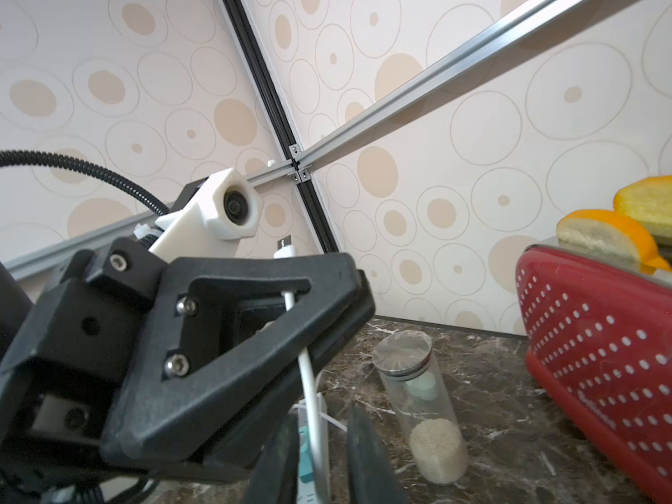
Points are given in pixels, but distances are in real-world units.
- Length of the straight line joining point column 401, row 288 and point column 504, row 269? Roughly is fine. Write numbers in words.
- Twenty-four centimetres
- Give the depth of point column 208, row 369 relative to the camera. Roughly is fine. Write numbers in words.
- Nine centimetres
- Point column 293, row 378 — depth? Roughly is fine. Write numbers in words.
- Ten centimetres
